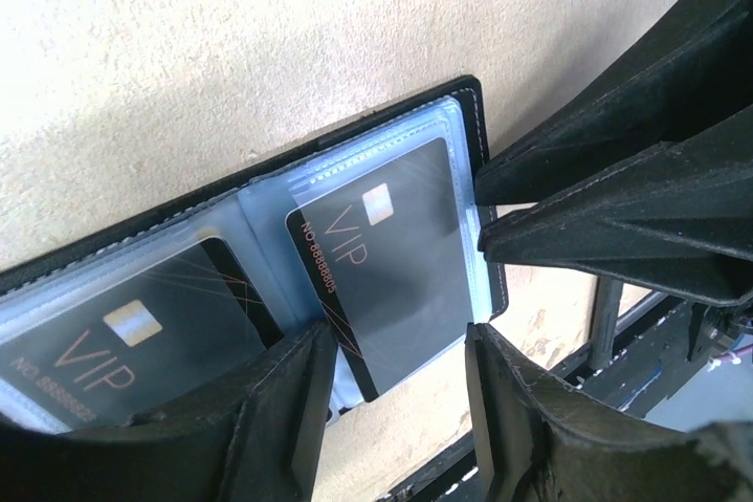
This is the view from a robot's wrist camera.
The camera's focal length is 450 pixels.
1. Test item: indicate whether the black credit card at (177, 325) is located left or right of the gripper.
Left, I think.
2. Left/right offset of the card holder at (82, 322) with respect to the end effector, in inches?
About 2.8 in to the left, I think.
